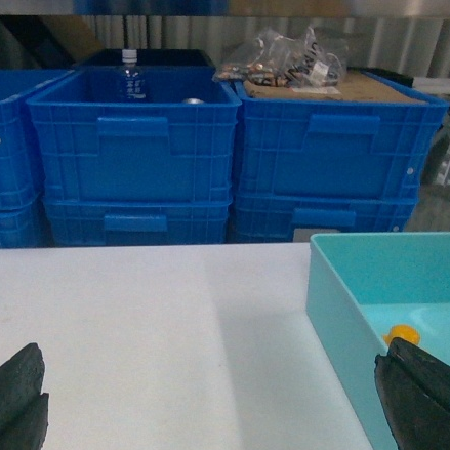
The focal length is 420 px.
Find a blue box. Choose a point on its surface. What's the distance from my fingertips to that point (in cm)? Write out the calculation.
Where the fingertips would meet: at (216, 350), depth ~ 10.0 cm
Blue box: at (160, 149), depth ~ 62.7 cm
Ahead = object depth - fingertip depth = 62.7 - 10.0 = 52.7 cm
Right of the fingertips ~ -3.9 cm
Down from the fingertips ~ -18.6 cm
Distance = sqrt(ahead**2 + right**2 + down**2) = sqrt(52.7**2 + (-3.9)**2 + (-18.6)**2) = 56.0 cm
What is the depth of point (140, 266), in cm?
60.4
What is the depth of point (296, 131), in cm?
65.1
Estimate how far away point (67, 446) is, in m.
0.352
